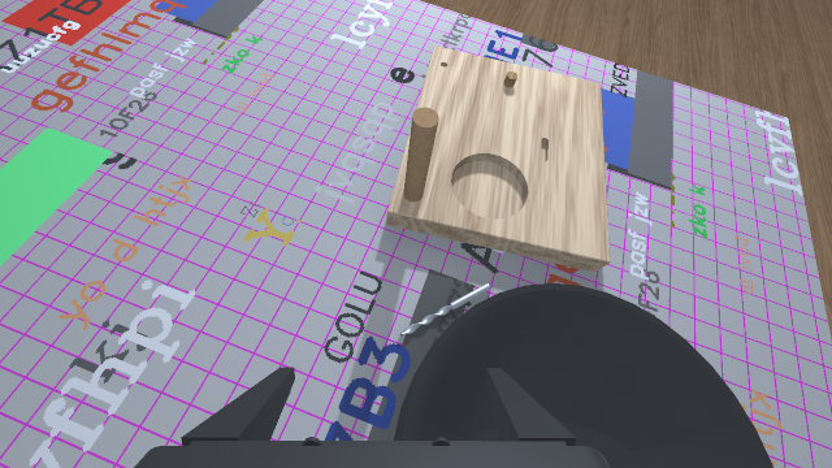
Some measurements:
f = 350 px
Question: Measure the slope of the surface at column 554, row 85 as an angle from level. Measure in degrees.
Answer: about 0°

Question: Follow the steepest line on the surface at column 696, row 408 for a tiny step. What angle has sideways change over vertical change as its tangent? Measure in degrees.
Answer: about 37°

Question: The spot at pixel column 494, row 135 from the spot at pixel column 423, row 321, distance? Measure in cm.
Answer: about 12.4 centimetres

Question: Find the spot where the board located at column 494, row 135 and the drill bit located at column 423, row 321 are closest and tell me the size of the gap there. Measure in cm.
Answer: about 2.2 centimetres

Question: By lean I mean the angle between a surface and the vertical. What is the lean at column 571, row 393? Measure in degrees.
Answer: about 90°

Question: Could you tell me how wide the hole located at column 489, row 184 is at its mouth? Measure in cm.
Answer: about 4.6 centimetres

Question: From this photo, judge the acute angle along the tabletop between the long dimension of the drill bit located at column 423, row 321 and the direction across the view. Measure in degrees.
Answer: about 29°

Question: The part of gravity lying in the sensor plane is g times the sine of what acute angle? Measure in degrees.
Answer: about 26°

